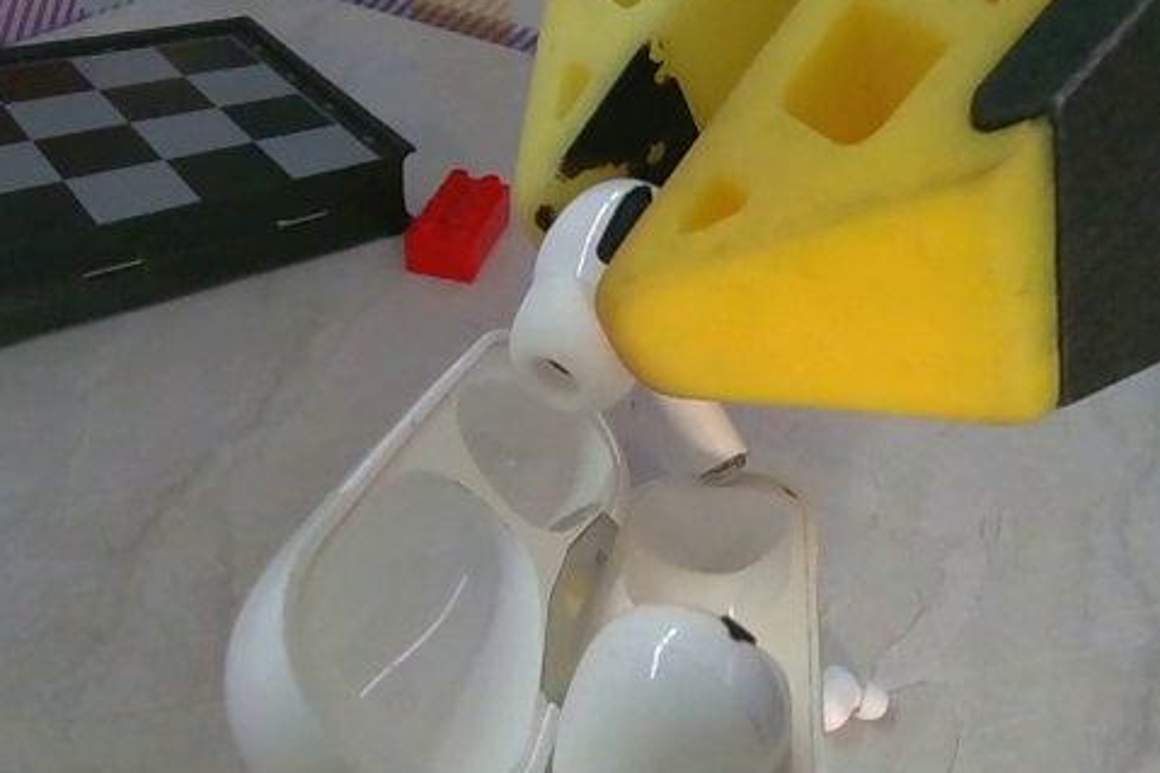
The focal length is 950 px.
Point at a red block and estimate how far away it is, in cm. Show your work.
Location: (463, 219)
Edges: (427, 208), (491, 246)
Span in pixels = √((491 - 427)² + (246 - 208)²) = 74 px
Real span ≈ 3.4 cm
Depth = focal length × real span / span in pixels = 950 × 3.4 / 74 = 43.6 cm
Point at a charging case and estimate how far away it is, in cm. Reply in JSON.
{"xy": [410, 638], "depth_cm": 6.0}
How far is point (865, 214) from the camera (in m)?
0.066
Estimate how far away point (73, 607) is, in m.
0.290
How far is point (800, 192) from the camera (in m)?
0.070
